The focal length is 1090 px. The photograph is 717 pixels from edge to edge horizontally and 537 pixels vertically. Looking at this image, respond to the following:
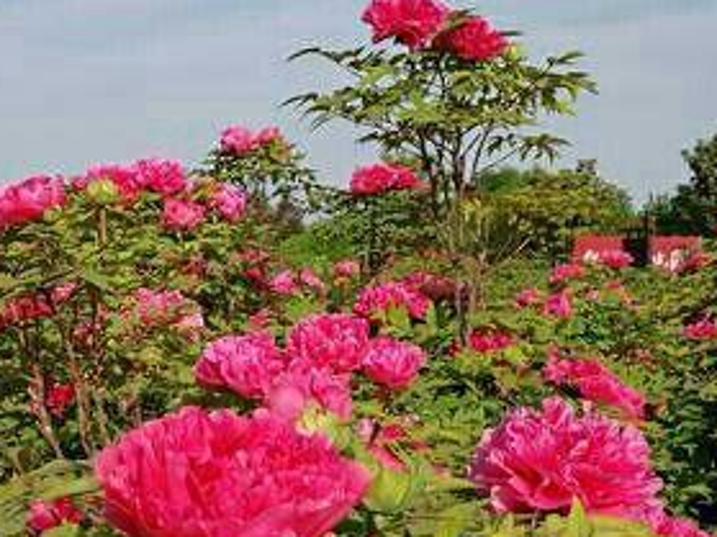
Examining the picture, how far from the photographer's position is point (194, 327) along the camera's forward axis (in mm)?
3563

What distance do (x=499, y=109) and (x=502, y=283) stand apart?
7.27 feet

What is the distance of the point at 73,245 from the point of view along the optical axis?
2.81 metres

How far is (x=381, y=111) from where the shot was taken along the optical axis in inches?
156

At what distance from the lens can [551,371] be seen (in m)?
3.05

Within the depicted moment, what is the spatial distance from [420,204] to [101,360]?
2.09 meters

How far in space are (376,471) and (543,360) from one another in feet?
8.03

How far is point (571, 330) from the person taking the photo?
5.66 meters

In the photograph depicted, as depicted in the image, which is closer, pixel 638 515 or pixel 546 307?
pixel 638 515

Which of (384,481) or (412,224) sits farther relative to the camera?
(412,224)

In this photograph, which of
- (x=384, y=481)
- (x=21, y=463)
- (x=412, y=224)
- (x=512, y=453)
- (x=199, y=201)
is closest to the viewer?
(x=384, y=481)

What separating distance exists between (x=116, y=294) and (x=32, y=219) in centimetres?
68

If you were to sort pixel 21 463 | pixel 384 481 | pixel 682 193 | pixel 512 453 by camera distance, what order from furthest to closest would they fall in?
pixel 682 193 → pixel 21 463 → pixel 512 453 → pixel 384 481

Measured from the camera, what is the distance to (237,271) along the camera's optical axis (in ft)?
14.1

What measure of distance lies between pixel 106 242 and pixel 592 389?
55.4 inches

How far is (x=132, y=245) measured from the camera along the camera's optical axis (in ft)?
10.7

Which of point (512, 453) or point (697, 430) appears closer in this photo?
point (512, 453)

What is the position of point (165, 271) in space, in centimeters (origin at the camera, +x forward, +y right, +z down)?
(349, -62, 1)

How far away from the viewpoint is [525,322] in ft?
12.7

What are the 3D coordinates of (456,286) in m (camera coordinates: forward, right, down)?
(4.08, 0.35, 0.06)

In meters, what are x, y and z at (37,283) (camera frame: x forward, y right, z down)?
(2.46, -0.74, 0.04)

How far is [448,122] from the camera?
3972 mm

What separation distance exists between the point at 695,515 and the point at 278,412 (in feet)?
12.9
